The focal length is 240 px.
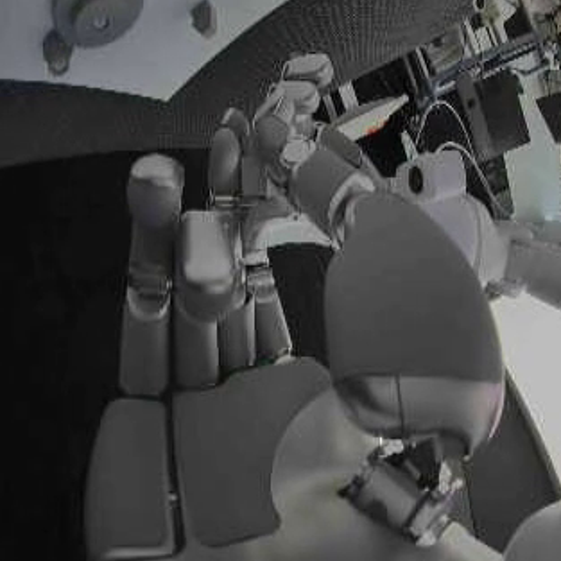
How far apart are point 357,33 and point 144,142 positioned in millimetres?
379

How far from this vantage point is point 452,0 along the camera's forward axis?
22.1cm

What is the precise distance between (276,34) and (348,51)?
191mm

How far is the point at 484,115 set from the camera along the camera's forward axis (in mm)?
725

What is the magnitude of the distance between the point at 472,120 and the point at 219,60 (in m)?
1.148

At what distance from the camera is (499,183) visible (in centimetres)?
173.7

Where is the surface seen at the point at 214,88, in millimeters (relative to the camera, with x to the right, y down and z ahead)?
(-99, -215, 291)

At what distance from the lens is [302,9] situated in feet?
0.639

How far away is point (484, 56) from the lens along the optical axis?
0.622 m

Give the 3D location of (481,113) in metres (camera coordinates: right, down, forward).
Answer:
(0.906, -0.555, 0.731)

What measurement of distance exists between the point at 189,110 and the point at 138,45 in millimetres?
177

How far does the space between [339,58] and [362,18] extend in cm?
11.6

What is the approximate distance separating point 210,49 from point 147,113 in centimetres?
12.1

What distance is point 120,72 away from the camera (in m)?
0.160

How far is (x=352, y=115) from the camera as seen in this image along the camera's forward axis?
1.145 meters

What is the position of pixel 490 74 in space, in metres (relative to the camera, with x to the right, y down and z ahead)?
(0.999, -0.727, 0.681)

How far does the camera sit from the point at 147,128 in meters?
0.295

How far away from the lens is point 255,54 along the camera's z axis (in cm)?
25.1
